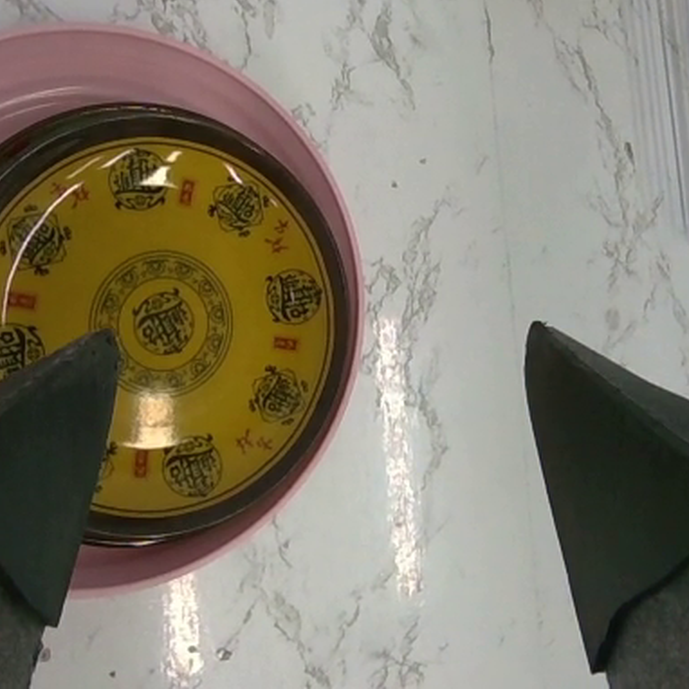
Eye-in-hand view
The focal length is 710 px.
Relative to the yellow plate near (163, 312), is steering to the left a move away from or toward it?

Toward

Is it true that the part of the yellow plate near (163, 312) is anywhere but the left half of the image?

No

